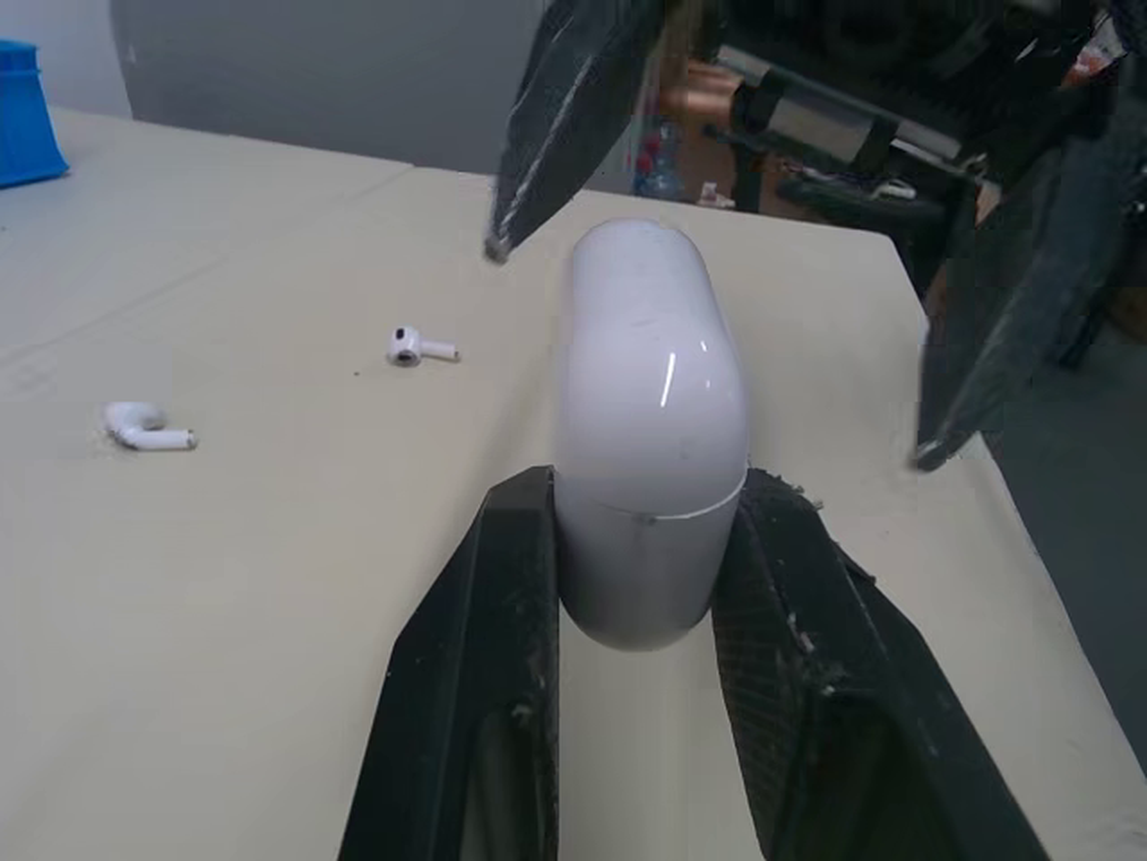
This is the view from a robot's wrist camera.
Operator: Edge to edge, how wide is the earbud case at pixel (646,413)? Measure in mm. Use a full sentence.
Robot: Width-wise, the earbud case at pixel (646,413) comes in at 20 millimetres.
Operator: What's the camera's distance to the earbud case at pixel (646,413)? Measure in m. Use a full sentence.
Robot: The distance between the lens and the earbud case at pixel (646,413) is 0.068 metres.
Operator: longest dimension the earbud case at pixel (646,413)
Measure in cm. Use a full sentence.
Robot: The object referred to as the earbud case at pixel (646,413) is roughly 5.2 centimetres long.
